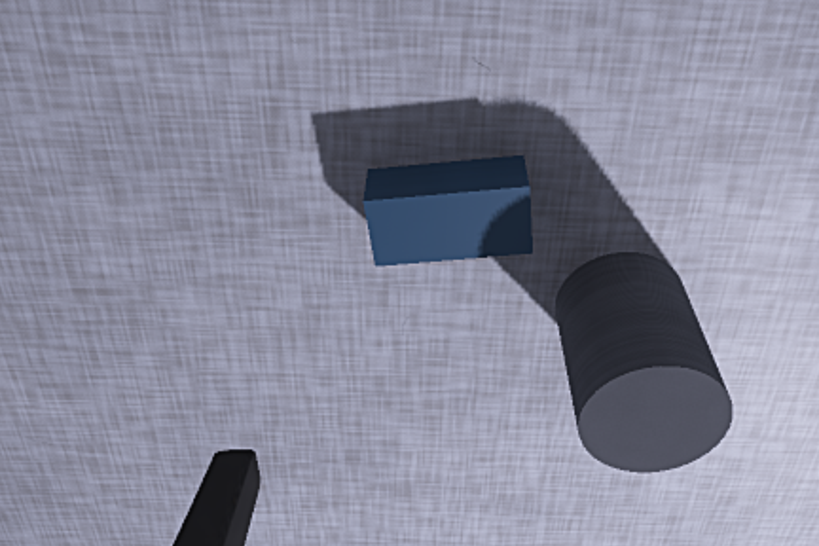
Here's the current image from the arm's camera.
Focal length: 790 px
L/R of the cylinder w.r.t. gripper = Right
fingertips to the block = 14.7 centimeters
the spot at pixel (296, 433) left or right of hand = Left
Hand cam up/down from the gripper's centerline for the spot at pixel (507, 469) = Down
the cylinder ahead of fingertips along the gripper's axis = 10.8 centimeters
the spot at pixel (507, 469) ahead of fingertips along the gripper's axis = 17.4 centimeters
